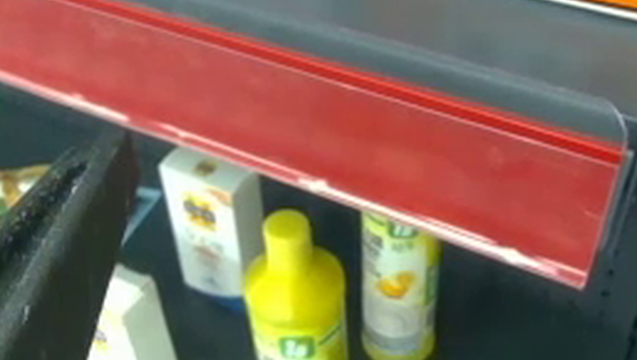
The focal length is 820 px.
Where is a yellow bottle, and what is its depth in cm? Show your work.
Location: (293, 279)
Edge pixels: (255, 351), (349, 343)
Size in the image = √((349 − 255)² + (351 − 343)²) = 94 px
Actual size ≈ 5.7 cm
Depth = focal length × actual size ÷ size in the image = 820 × 5.7 ÷ 94 = 49.7 cm
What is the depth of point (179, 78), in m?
0.270
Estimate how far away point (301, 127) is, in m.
0.254
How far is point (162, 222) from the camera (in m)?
0.766
